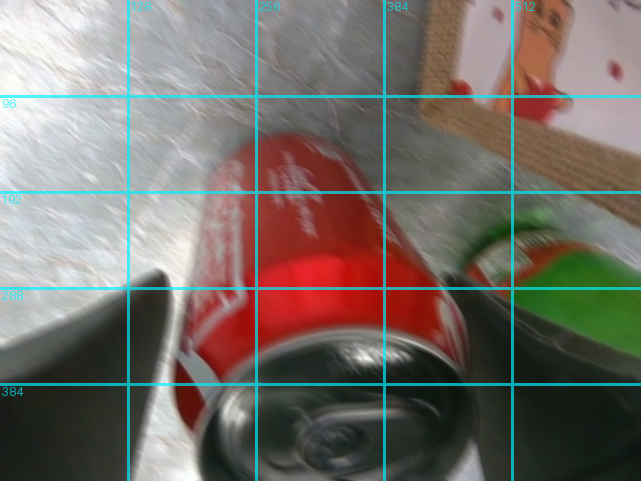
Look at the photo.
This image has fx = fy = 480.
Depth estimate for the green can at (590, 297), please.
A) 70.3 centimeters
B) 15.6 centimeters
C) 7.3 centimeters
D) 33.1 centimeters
B
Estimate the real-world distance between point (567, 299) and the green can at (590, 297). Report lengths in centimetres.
0.7 centimeters
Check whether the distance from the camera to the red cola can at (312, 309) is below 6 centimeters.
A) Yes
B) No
B
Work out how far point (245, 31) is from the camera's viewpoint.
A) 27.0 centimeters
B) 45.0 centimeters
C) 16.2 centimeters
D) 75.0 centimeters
C
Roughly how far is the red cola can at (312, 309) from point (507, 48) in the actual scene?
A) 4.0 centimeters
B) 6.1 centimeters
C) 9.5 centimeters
C
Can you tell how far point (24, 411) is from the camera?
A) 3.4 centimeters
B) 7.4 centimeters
B
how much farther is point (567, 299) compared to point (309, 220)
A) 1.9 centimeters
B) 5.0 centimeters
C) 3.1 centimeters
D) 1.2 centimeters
B
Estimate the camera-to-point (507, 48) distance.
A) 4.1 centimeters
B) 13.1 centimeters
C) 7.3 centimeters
B
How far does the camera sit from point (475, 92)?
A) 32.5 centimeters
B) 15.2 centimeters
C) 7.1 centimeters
B
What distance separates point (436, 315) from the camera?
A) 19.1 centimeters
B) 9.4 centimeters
B
